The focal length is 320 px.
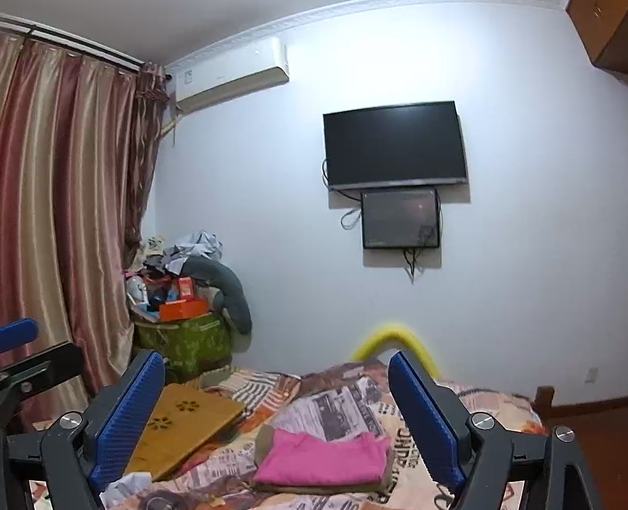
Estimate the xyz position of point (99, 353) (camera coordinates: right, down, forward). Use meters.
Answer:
(-1.201, 0.549, 1.458)

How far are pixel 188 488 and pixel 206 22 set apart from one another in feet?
7.833

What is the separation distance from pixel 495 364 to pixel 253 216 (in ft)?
5.382

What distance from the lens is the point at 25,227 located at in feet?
3.762

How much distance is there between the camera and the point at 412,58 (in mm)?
1539

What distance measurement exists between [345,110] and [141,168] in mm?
1452

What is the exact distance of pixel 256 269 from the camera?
192.4cm

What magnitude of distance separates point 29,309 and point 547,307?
266.8cm

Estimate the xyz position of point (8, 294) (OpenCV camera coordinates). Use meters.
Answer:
(-1.472, 0.170, 1.020)

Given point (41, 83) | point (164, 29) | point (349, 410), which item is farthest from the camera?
point (164, 29)

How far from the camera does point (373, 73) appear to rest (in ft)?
5.334

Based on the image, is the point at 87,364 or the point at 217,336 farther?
the point at 217,336

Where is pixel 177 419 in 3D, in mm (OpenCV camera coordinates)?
(-402, 498, 818)

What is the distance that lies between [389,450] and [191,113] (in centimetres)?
234.3

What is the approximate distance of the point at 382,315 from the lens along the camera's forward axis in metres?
1.677

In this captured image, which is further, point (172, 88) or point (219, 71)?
point (172, 88)

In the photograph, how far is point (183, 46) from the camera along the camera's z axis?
1.876m

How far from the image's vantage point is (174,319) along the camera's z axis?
5.193ft

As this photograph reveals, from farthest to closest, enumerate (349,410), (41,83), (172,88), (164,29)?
(172,88)
(164,29)
(41,83)
(349,410)

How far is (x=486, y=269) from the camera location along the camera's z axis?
4.865 feet

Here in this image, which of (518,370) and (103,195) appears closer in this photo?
(518,370)

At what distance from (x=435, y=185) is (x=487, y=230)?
354 mm

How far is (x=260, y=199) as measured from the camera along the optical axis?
1.903m
